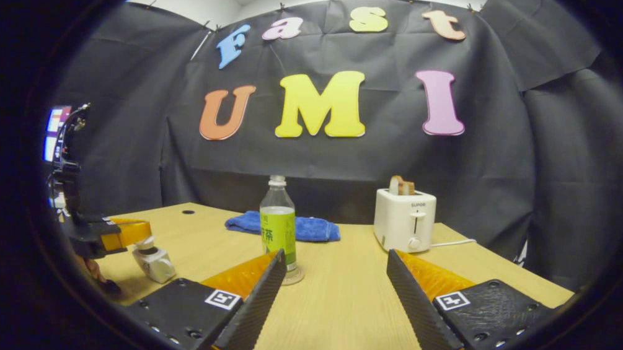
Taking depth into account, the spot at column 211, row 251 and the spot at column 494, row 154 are 37.9 in apart.
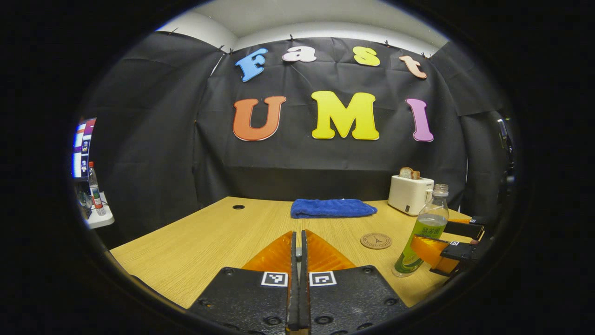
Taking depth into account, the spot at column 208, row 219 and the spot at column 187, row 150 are 20.9 in apart.
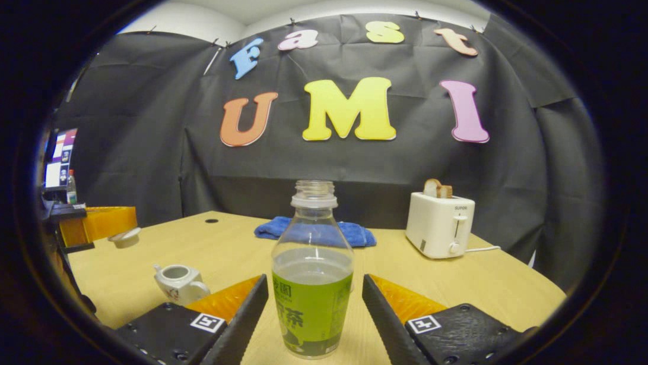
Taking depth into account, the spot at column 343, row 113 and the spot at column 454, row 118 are 17.4 in apart.
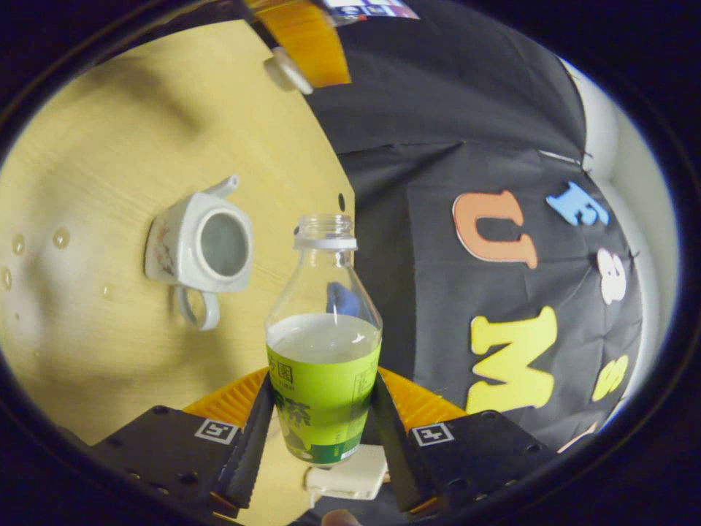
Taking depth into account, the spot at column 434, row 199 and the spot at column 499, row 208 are 10.4 in apart.
